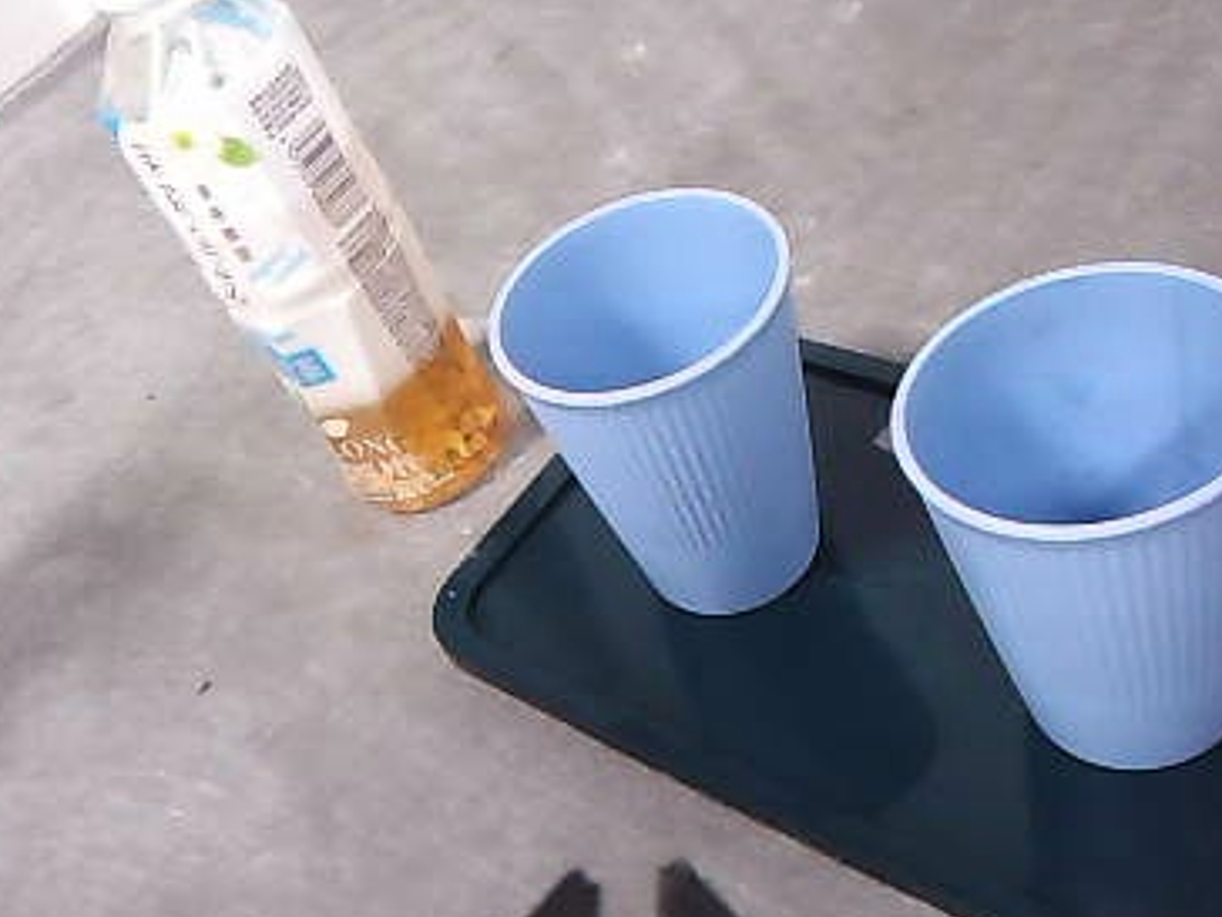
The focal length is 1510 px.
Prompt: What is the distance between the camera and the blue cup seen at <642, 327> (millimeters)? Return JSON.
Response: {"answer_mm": 442}

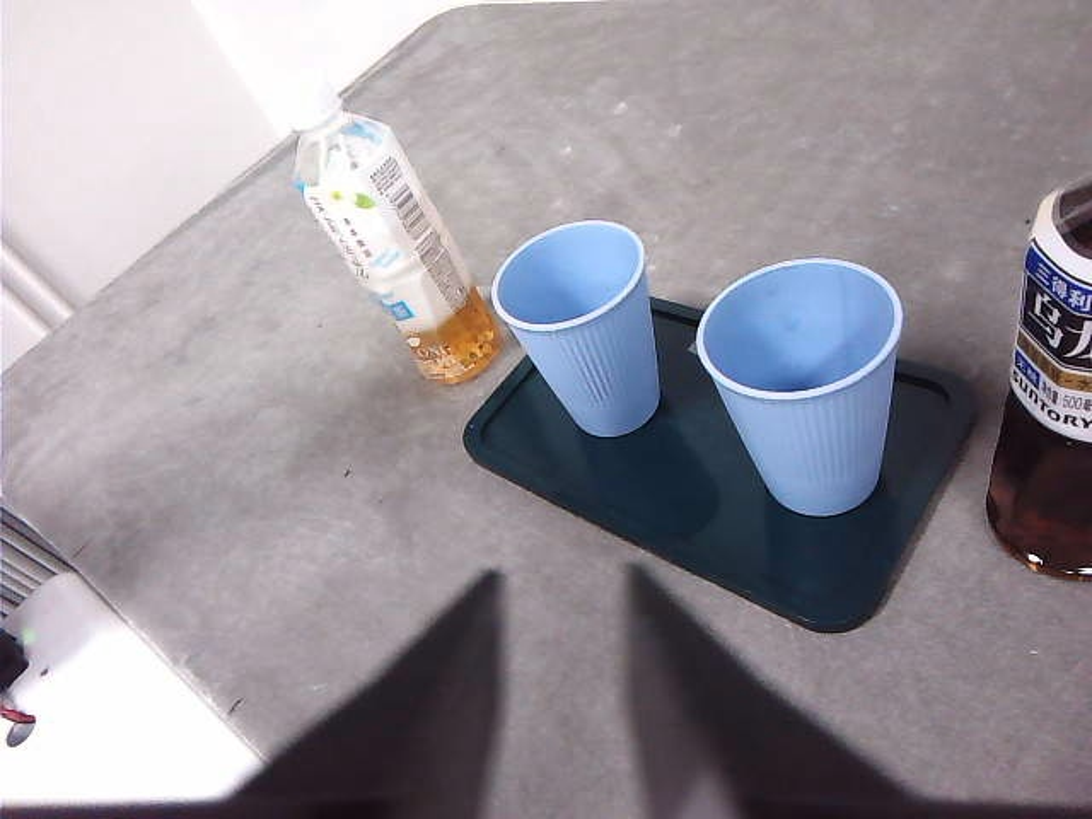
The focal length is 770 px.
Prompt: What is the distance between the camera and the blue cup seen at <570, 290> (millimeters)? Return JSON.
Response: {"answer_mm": 442}

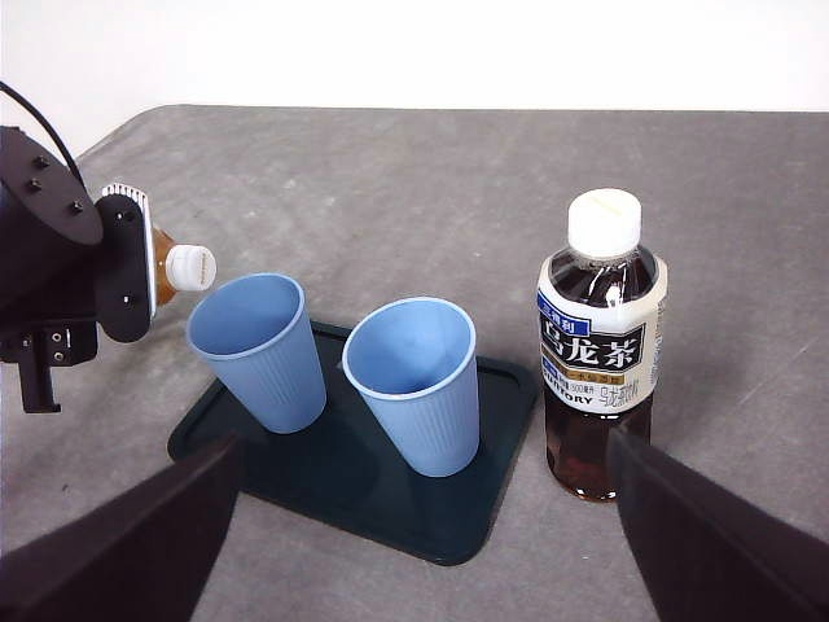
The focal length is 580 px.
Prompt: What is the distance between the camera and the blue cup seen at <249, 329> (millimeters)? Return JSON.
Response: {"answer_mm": 443}

